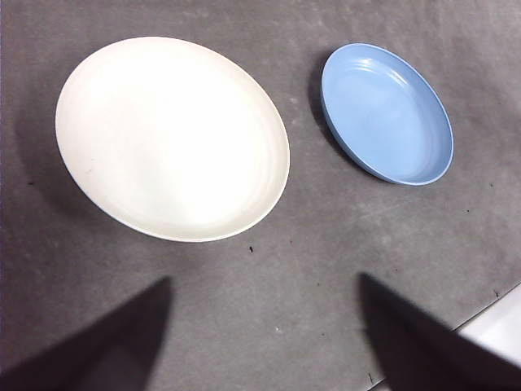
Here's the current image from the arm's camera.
> Which way should you move, and how far in each direction, so you point directly at the white plate seen at [172, 138]?
8.8 centimetres to the left, 0.0 centimetres up.
> how much left or right till im lined up with the blue plate seen at [386, 116]
15.5 centimetres to the right.
> how much further does the gripper need to advance to be level with the white plate seen at [172, 138]
23.5 centimetres.
